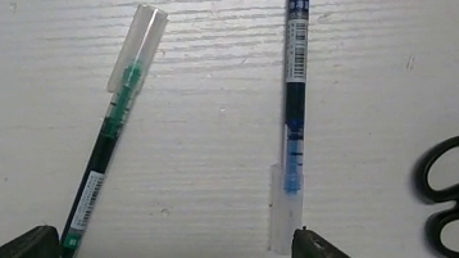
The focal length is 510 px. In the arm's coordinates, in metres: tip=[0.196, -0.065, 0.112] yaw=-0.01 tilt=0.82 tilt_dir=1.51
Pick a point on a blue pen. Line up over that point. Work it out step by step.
Blue pen: at (286, 175)
Going straight down, the gripper lands at: (170, 202)
Offset right in the picture: about 0.058 m
Offset up in the picture: about 0.015 m
Picture right, in the arm's axes = (cos(yaw), sin(yaw)) = (cos(-0.01), sin(-0.01)) = (1.000, -0.010)
Picture up, in the arm's axes = (-sin(yaw), cos(yaw)) = (0.010, 1.000)
Move = offset right * picture right + offset up * picture up = 0.058 * (1.000, -0.010) + 0.015 * (0.010, 1.000) = (0.058, 0.014) m
Target = tip + move = (0.196, -0.065) + (0.058, 0.014) = (0.254, -0.051) m
Distance to move = sqrt(0.058^2 + 0.014^2) = 0.060 m
Lined up already (within 0.02 m)? 0.060 >= 0.02, so no
